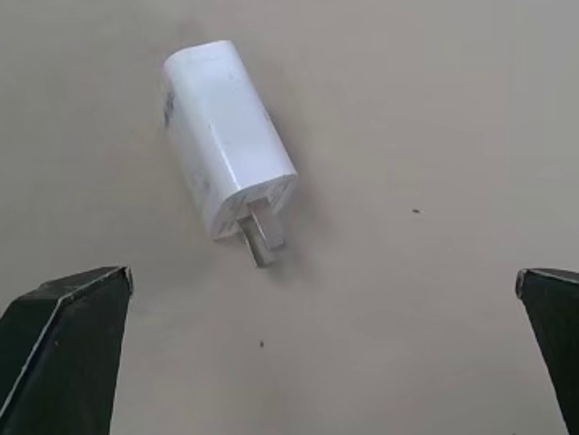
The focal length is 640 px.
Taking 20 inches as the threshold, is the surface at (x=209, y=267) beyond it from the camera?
nope

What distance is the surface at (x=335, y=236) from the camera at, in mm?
208 millimeters

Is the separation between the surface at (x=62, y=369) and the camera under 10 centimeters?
yep

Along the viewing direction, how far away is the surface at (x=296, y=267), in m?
0.200 meters

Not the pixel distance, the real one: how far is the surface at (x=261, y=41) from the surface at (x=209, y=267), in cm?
8.9 centimeters

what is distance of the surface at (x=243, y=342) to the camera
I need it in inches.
7.3 inches

